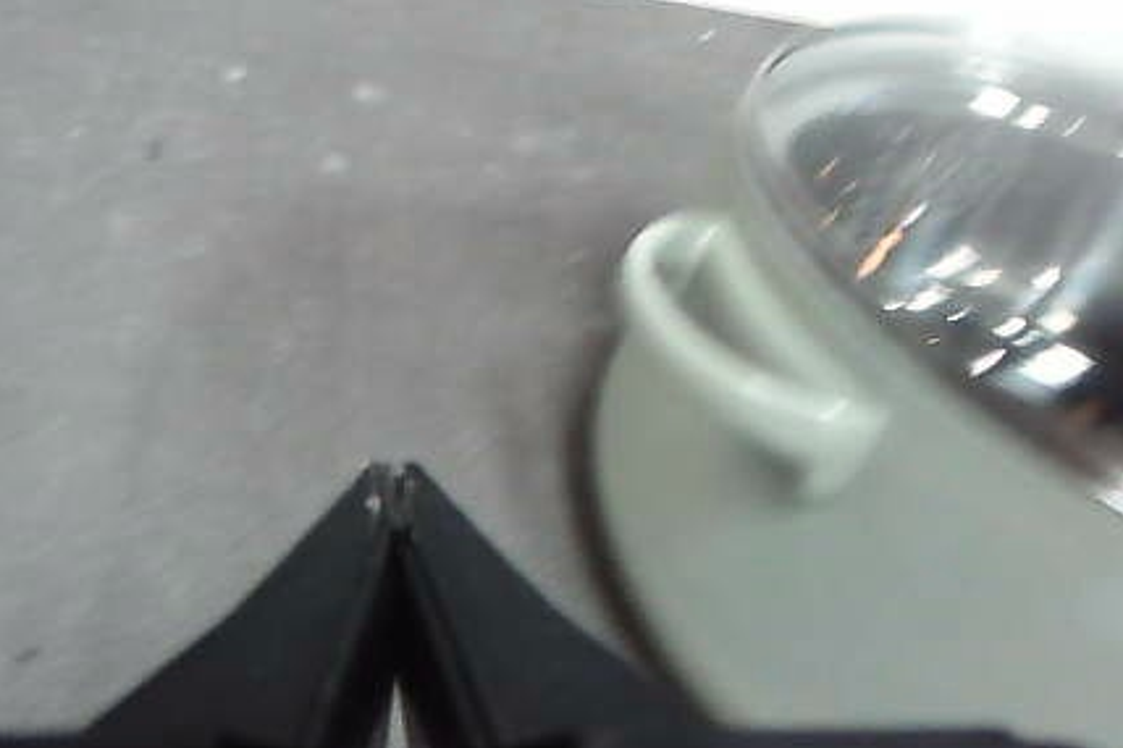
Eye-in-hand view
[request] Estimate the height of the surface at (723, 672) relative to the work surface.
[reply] 3.5 cm
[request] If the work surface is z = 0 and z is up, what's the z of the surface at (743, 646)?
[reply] 4.7 cm
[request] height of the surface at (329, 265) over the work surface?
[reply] 0.0 cm
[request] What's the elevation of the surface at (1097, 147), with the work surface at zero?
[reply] 12.4 cm
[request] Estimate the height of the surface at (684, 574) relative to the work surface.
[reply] 4.6 cm
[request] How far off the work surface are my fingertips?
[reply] 17.4 cm
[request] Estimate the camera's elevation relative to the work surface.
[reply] 26.7 cm
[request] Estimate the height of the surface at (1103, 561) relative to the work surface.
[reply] 12.3 cm
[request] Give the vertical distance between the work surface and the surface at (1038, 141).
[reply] 11.9 cm
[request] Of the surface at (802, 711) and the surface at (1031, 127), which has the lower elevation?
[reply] the surface at (802, 711)
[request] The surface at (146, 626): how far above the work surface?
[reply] 0.0 cm
